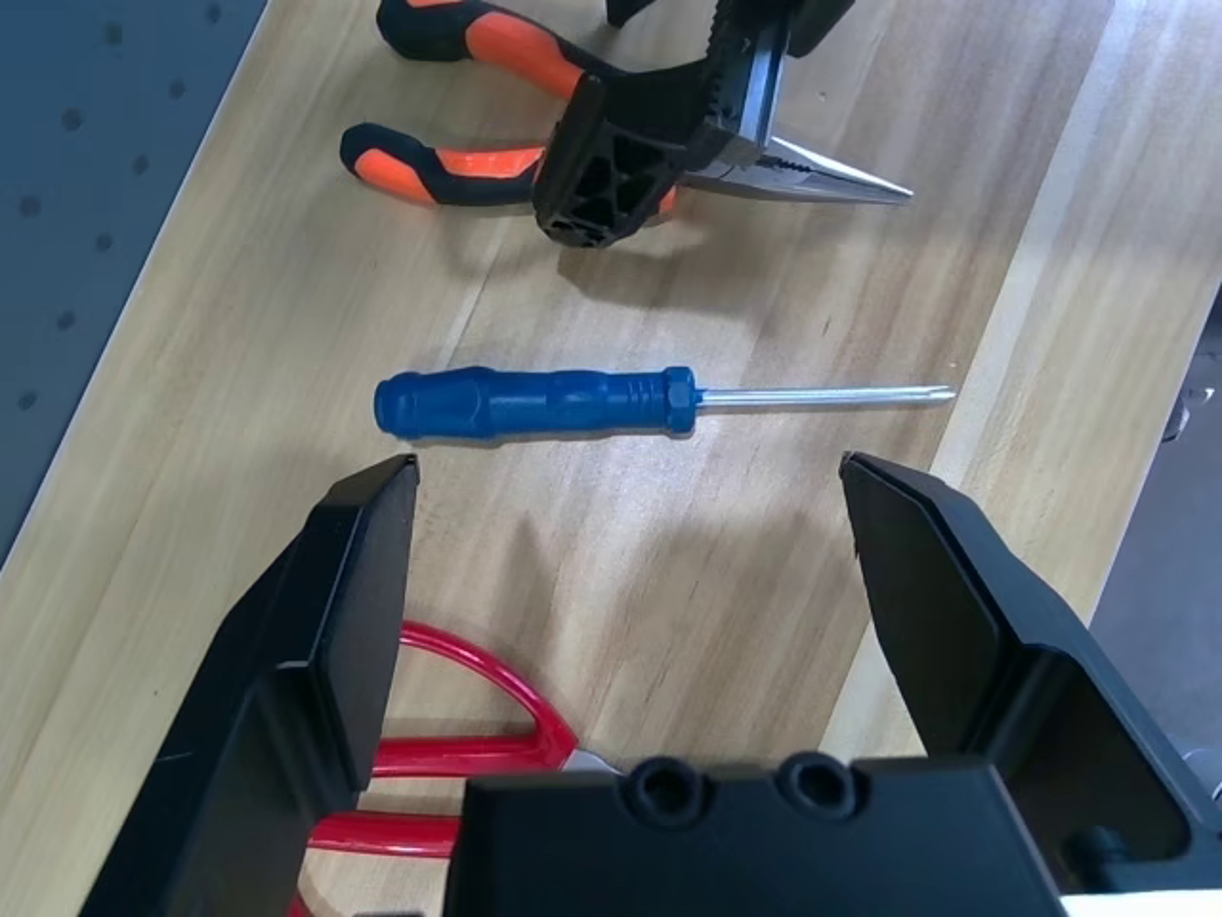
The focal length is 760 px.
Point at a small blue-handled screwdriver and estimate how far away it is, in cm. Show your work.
Location: (543, 405)
Edge pixels: (373, 405), (888, 405)
Apparent size = 888 - 373 = 515 px
Real size ≈ 14.2 cm
Depth = focal length × real size / apparent size = 760 × 14.2 / 515 = 21.0 cm
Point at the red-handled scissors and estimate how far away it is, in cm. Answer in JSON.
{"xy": [464, 755], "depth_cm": 20.8}
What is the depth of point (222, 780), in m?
0.067
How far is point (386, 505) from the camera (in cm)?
10.9
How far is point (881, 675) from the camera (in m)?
0.196
